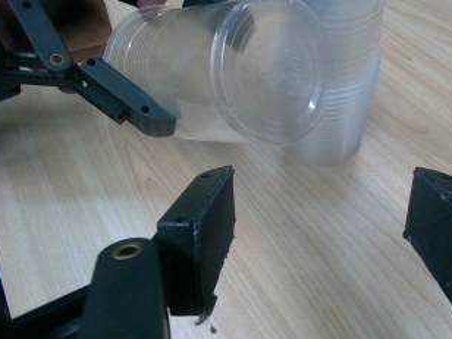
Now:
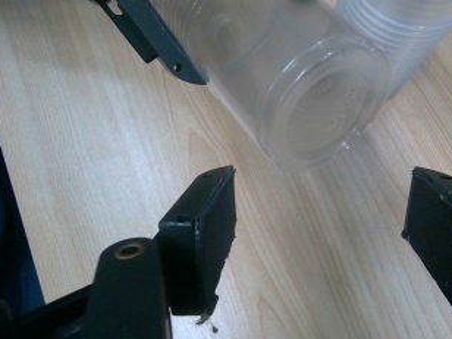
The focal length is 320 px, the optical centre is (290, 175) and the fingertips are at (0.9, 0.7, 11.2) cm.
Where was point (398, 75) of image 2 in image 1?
[351, 131]
